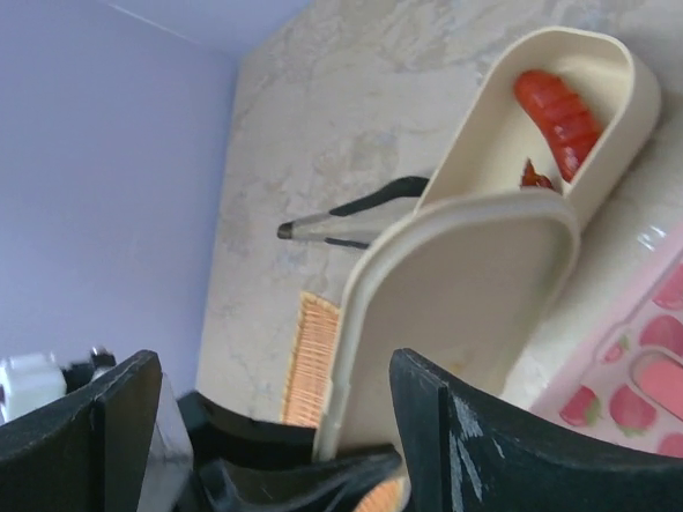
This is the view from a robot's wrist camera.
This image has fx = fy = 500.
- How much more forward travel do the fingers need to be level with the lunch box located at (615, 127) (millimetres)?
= 160
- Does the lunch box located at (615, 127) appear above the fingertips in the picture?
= yes
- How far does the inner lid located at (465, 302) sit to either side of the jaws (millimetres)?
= right 77
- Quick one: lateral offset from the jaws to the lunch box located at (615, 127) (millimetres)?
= right 181
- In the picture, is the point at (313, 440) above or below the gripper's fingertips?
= below
